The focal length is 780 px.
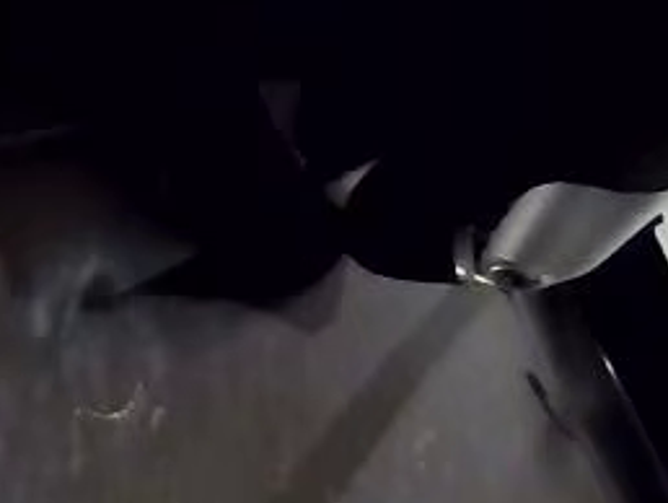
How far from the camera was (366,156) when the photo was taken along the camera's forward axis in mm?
93

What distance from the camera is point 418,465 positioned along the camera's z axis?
0.122 meters

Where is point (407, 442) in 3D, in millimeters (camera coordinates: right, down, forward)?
(11, 29, 122)

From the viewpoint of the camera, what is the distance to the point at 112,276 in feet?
0.290

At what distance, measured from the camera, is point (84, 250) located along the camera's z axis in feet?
0.283

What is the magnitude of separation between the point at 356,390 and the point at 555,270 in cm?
3.3

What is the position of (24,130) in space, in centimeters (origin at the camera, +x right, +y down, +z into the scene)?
(-3.6, -1.4, 8.6)

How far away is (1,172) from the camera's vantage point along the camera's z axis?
8.2 centimetres

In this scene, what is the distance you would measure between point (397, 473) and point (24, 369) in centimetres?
6.1

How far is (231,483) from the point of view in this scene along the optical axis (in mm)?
89

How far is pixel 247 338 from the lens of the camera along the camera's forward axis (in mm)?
101

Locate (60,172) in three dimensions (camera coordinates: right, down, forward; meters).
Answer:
(-0.032, -0.009, 0.088)

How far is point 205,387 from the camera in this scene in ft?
0.301

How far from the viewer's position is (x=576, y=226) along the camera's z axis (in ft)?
0.302
